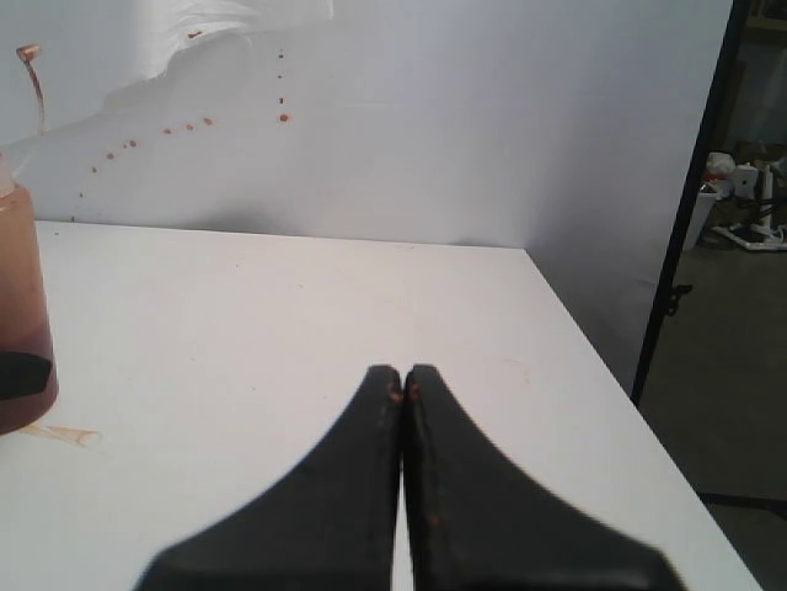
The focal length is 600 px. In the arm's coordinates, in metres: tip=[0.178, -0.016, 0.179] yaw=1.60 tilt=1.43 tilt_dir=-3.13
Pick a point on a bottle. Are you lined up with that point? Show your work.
Bottle: at (28, 381)
Spot straight below the gripper: below the picture
Offset right in the picture ≈ -0.181 m
Offset up in the picture ≈ 0.176 m
Picture right, in the arm's axes = (cos(yaw), sin(yaw)) = (cos(1.60), sin(1.60)) = (-0.029, 1.000)
Picture up, in the arm's axes = (-sin(yaw), cos(yaw)) = (-1.000, -0.029)
Move = offset right × picture right + offset up × picture up = -0.181 × (-0.029, 1.000) + 0.176 × (-1.000, -0.029) = (-0.171, -0.186) m
Target = tip + move = (0.178, -0.016) + (-0.171, -0.186) = (0.007, -0.202) m
Distance to move = √((-0.171)² + (-0.186)²) = 0.253 m
Lined up (within 0.02 m)? 0.253 ≥ 0.02, so no
